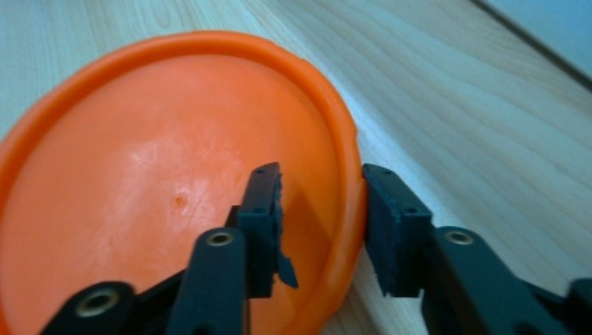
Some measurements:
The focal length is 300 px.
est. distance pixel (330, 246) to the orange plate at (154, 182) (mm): 71
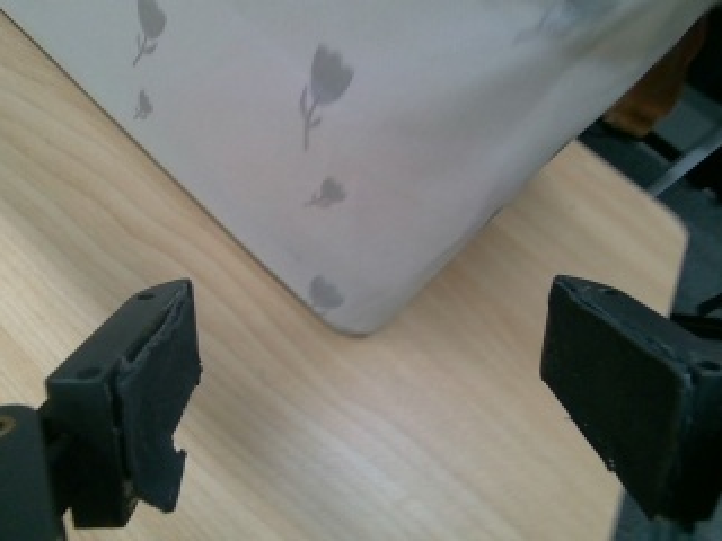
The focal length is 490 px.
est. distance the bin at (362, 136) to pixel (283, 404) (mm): 123
